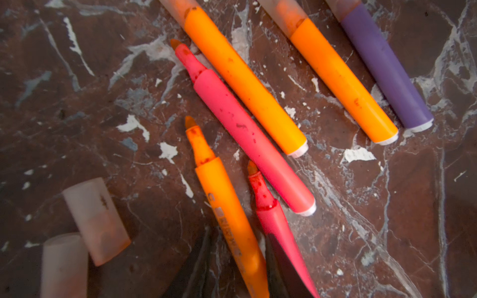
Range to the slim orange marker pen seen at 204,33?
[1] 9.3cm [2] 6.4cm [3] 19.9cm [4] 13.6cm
1
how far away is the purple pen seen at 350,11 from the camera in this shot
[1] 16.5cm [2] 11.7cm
2
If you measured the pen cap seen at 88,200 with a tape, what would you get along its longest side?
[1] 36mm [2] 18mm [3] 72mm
1
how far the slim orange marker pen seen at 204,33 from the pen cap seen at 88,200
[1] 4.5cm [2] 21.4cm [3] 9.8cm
3
